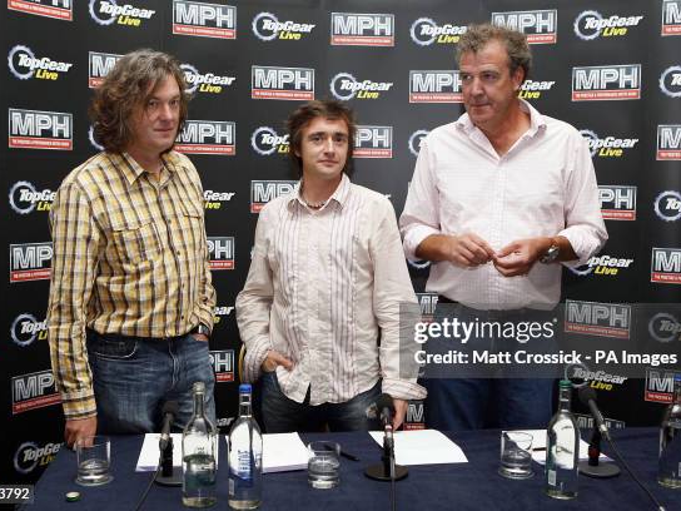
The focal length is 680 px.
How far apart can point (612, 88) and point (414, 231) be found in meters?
1.84

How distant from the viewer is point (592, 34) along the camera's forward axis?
3.79 meters

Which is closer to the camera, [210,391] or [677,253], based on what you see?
[210,391]

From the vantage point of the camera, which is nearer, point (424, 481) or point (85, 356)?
point (424, 481)

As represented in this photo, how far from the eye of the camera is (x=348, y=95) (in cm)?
389

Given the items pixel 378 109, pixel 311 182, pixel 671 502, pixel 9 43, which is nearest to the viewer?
pixel 671 502

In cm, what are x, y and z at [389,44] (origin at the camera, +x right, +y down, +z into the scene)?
(28, -120, 389)

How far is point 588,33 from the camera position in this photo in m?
3.79

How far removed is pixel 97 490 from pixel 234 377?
7.49ft

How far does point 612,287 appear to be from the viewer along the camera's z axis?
3839 millimetres

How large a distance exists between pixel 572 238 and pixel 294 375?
111cm

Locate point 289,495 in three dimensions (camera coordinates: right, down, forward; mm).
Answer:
(-121, 573, 1629)

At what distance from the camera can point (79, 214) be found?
2039 millimetres

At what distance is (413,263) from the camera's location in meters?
4.10

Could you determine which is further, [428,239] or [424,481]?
[428,239]

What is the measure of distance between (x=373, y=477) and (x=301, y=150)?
4.15 feet

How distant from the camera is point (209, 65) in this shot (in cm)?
375

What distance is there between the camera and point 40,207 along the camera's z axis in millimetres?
3344

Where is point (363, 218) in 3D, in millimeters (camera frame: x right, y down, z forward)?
(82, -131, 2416)

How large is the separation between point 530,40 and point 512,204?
1.74 meters

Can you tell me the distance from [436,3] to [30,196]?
242cm

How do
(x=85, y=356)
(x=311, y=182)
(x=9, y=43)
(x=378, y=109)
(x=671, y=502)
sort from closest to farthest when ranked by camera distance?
(x=671, y=502)
(x=85, y=356)
(x=311, y=182)
(x=9, y=43)
(x=378, y=109)

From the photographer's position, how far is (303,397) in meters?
2.37
